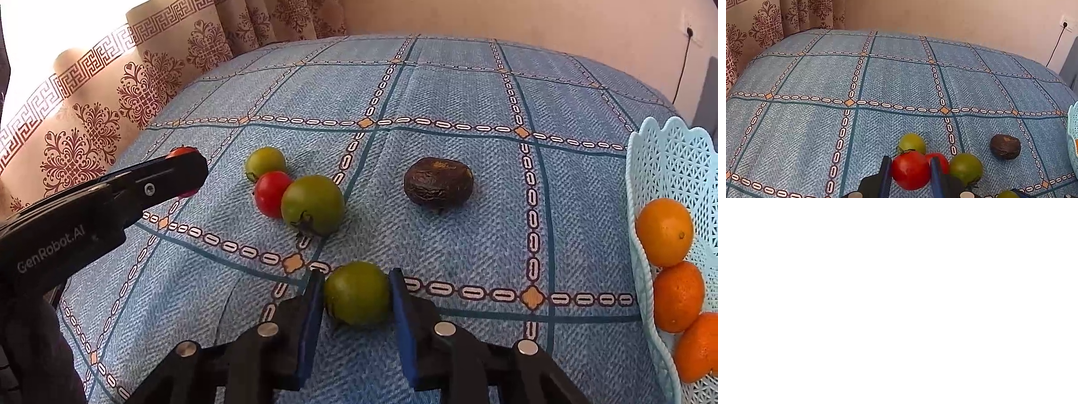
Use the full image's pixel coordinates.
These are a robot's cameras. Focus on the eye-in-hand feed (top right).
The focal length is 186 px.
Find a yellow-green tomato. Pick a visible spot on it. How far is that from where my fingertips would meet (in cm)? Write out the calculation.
Where the fingertips would meet: at (909, 164), depth ~ 13.1 cm
Yellow-green tomato: at (912, 142), depth ~ 18.1 cm
Ahead = object depth - fingertip depth = 18.1 - 13.1 = 5.0 cm
Right of the fingertips ~ 0.3 cm
Down from the fingertips ~ -0.9 cm
Distance = sqrt(ahead**2 + right**2 + down**2) = sqrt(5.0**2 + 0.3**2 + (-0.9)**2) = 5.1 cm
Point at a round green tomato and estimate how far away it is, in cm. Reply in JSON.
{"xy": [965, 168], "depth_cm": 16.2}
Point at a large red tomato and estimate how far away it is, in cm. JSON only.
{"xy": [911, 171], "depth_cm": 11.4}
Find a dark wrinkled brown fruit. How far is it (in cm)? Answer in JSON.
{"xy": [1005, 146], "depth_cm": 19.4}
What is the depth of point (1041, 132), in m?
0.255
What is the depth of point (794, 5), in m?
0.404
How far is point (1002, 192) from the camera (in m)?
0.158
